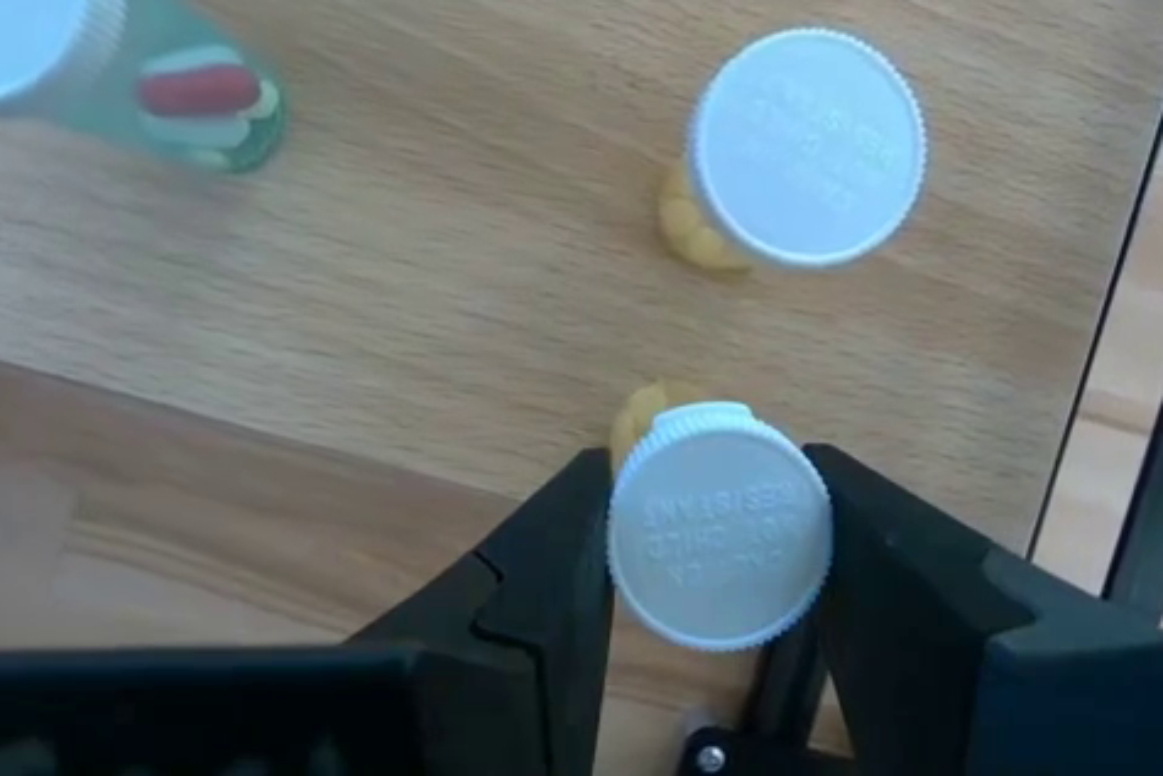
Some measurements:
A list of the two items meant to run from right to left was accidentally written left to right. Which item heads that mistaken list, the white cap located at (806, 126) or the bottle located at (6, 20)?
The bottle.
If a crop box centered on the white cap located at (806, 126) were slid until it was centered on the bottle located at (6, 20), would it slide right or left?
Left.
